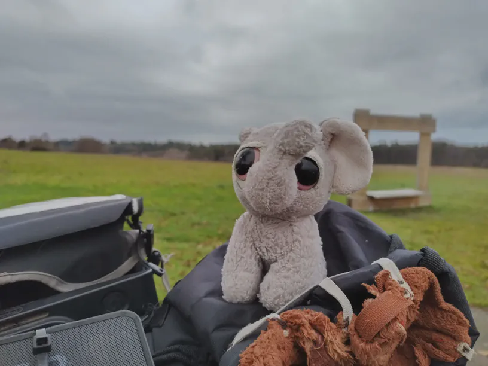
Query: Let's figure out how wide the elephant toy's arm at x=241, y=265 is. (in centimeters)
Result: ~3.6 cm
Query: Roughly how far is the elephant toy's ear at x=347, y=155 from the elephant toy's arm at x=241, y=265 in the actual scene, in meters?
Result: ~0.150 m
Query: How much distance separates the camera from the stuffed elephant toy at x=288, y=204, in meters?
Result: ~0.446 m
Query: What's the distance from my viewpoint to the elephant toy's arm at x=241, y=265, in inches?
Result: ~19.3 in
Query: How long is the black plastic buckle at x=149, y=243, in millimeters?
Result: ~46 mm
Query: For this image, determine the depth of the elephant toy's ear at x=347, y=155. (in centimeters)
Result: ~49.2 cm
